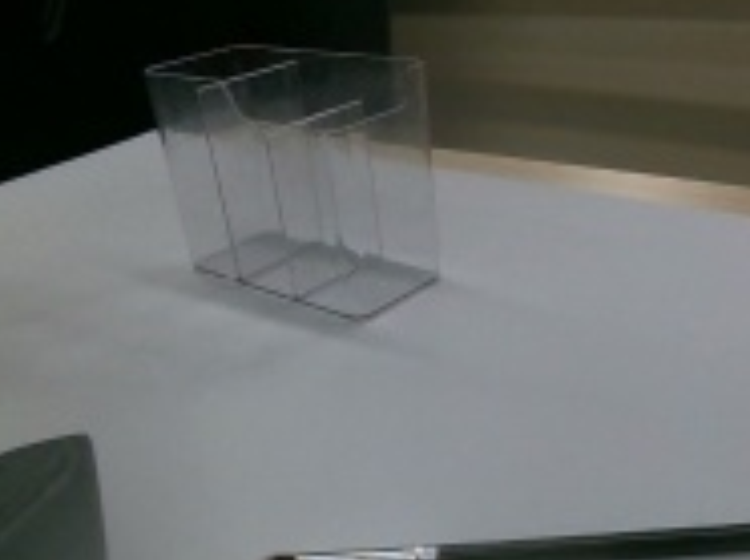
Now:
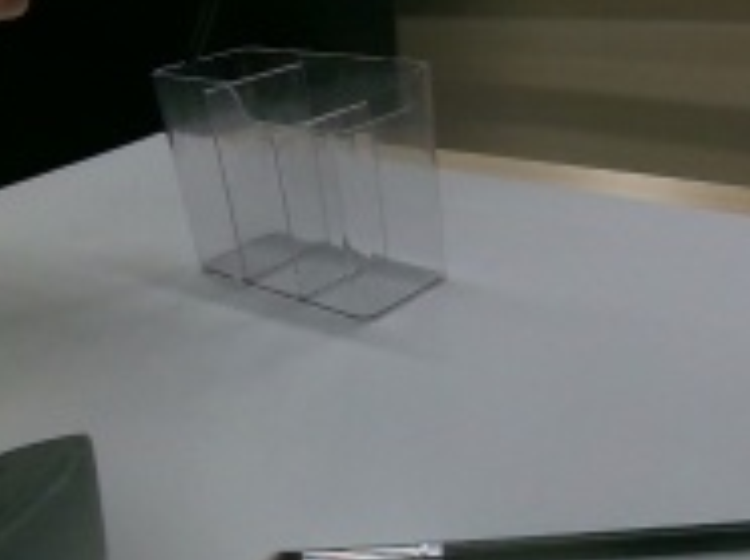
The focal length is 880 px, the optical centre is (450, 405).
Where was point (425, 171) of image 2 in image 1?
[420, 170]
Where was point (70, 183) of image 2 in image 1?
[62, 181]
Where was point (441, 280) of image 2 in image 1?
[436, 279]
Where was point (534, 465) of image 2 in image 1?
[529, 466]
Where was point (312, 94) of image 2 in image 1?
[305, 93]
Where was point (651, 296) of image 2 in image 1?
[646, 295]
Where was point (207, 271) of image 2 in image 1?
[200, 271]
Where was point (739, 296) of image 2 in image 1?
[735, 295]
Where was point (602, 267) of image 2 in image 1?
[597, 267]
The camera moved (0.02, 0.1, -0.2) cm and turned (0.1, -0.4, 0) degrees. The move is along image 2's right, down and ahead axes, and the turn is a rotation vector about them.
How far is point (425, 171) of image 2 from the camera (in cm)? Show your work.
Match in image 1: (420, 170)
Lens distortion: small
With the camera's turn undone = (420, 170) rotated by (-0.1, 0.4, 0) degrees = (426, 172)
Disparity in x = 426 - 425 = 1 px, too small to triangulate
Depth by eye ≈ 38.6 cm
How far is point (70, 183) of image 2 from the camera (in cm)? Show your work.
Match in image 1: (62, 181)
Lens distortion: small
With the camera's turn undone = (62, 181) rotated by (-0.1, 0.4, 0) degrees = (69, 183)
Disparity in x = 69 - 70 = -1 px, too small to triangulate
Depth by eye ≈ 61.6 cm
